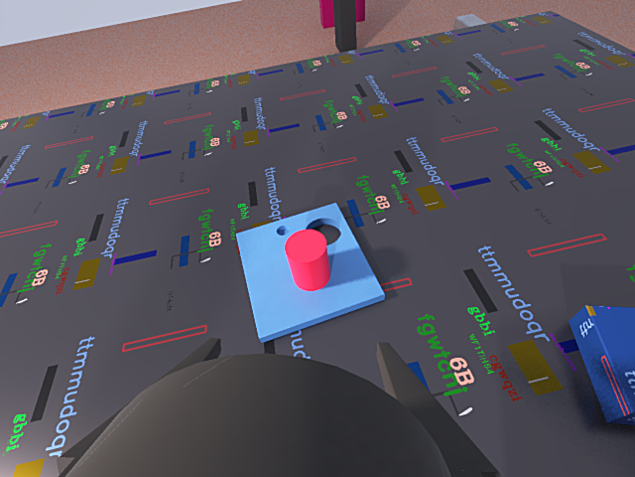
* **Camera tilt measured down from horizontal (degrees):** 50
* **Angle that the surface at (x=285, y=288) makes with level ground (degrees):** 0
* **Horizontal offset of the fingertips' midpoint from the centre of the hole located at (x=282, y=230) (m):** 0.149
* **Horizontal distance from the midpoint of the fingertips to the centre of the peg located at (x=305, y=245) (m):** 0.097
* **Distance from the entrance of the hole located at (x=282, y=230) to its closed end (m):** 0.005
